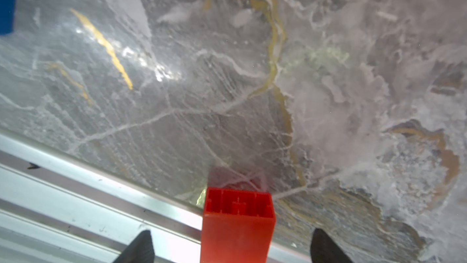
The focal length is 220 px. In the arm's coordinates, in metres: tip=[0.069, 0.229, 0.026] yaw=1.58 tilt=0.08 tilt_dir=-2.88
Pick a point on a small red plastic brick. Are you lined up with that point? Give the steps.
Small red plastic brick: at (236, 213)
Spot straight below the gripper: (230, 236)
Error right in the picture ~ 0.003 m
Error up in the picture ~ 0.007 m
Picture right, in the arm's axes = (cos(yaw), sin(yaw)) = (cos(1.58), sin(1.58)) = (-0.009, 1.000)
Picture up, in the arm's axes = (-sin(yaw), cos(yaw)) = (-1.000, -0.009)
Move = error right * picture right + error up * picture up = 0.003 * (-0.009, 1.000) + 0.007 * (-1.000, -0.009) = (-0.007, 0.003) m
New position = tip + move = (0.069, 0.229) + (-0.007, 0.003) = (0.062, 0.232) m
Length of the move = sqrt((-0.007)**2 + 0.003**2) = 0.008 m
Lined up (within 0.02 m)? 0.008 < 0.02, so yes
